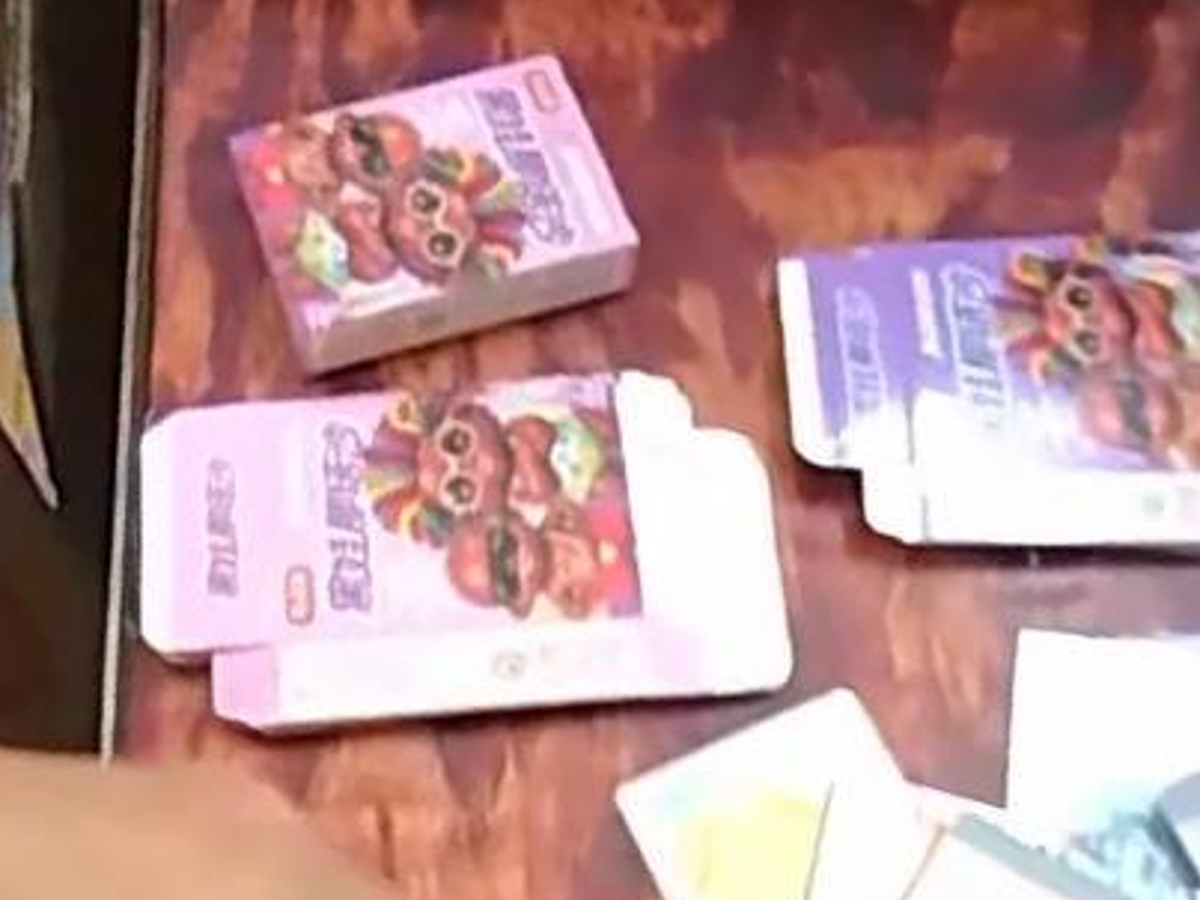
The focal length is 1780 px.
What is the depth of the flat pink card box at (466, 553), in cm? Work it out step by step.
Edge pixels: (139, 577), (776, 524)
True size: about 15.8 cm
Size in pixels = sqrt((776 - 139)^2 + (577 - 524)^2) = 639 px
Depth = focal length * true size / size in pixels = 1780 * 15.8 / 639 = 44.0 cm
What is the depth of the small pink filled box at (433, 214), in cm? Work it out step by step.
Edge pixels: (262, 261), (609, 168)
True size: about 9.5 cm
Size in pixels = sqrt((609 - 262)^2 + (261 - 168)^2) = 359 px
Depth = focal length * true size / size in pixels = 1780 * 9.5 / 359 = 47.1 cm
